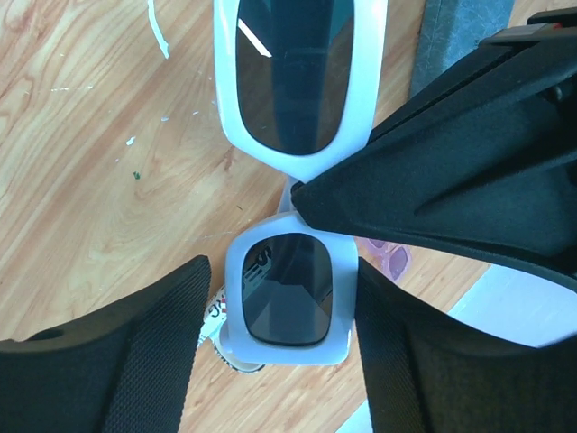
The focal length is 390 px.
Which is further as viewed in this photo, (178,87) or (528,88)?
(178,87)

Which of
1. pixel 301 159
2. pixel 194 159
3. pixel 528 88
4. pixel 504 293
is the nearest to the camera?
pixel 528 88

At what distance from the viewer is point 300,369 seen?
0.504m

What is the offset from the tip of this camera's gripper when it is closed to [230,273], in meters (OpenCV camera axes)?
(-0.015, 0.000, -0.020)

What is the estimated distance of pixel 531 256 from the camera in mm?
115

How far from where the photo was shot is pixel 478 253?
0.374 ft

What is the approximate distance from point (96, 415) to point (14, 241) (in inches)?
9.27

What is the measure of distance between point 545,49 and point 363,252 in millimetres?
356

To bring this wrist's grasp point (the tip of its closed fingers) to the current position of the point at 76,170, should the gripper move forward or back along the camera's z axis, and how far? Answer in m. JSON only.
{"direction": "forward", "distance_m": 0.097}

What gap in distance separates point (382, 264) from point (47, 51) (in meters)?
0.347

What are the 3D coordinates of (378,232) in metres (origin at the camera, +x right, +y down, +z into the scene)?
(0.027, 0.005, 0.116)

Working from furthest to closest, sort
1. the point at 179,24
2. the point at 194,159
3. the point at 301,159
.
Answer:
the point at 194,159, the point at 179,24, the point at 301,159

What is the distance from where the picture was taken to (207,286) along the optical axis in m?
0.148

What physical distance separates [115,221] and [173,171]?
54mm

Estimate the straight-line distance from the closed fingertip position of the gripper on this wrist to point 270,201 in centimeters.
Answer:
19.0

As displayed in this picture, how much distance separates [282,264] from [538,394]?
9.2 cm

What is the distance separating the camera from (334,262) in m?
0.125

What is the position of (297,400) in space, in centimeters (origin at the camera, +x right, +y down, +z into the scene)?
(1.2, 25.7, 54.2)

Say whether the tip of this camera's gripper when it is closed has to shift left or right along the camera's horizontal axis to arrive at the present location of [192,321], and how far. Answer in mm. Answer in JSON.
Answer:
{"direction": "left", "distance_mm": 27}

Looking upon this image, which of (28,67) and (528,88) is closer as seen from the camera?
(528,88)

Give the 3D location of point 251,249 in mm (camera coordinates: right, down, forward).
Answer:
(-12, 11, 126)

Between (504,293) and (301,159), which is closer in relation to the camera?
(301,159)

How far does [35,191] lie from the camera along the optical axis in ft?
0.794

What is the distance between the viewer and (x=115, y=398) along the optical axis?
0.073 metres

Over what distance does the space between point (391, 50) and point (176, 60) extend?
6.91 inches

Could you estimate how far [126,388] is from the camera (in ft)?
0.254

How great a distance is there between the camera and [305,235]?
12.3 cm
